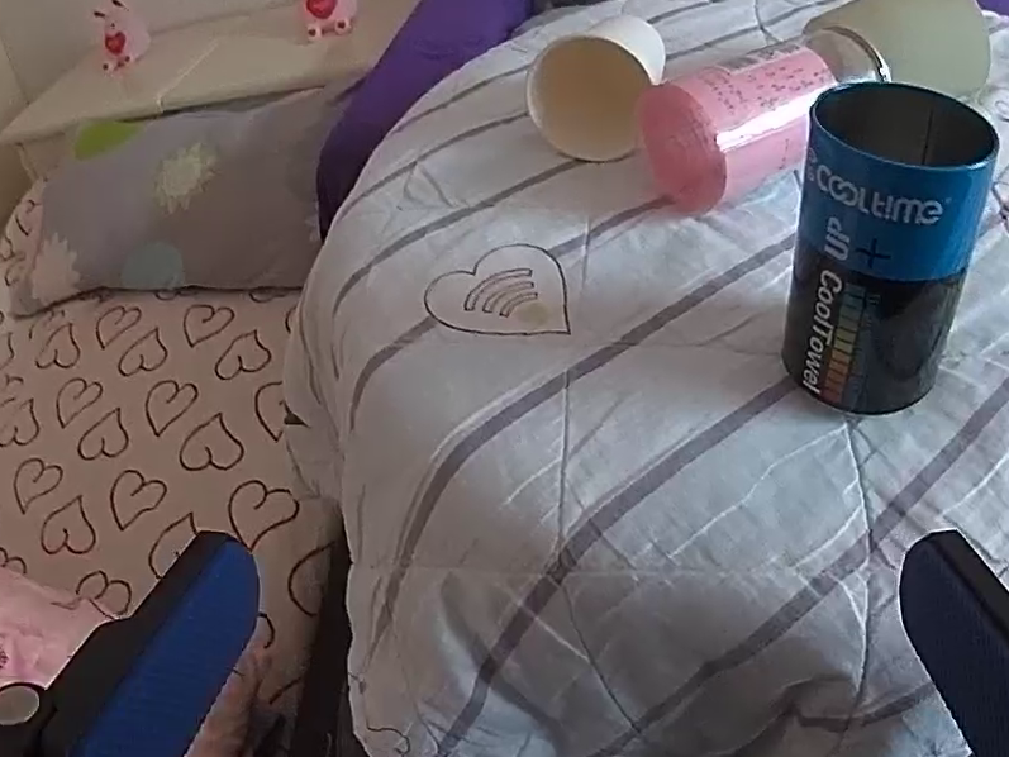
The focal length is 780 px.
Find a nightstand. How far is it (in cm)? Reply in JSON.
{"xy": [213, 65], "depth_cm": 129.5}
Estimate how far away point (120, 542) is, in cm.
77.2
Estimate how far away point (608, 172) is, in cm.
41.9
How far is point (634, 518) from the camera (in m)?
0.264
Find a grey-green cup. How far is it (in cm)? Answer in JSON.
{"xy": [922, 36], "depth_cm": 40.5}
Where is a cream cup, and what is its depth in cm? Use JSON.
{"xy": [593, 86], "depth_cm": 41.2}
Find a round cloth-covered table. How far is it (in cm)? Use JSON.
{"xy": [656, 495], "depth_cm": 26.7}
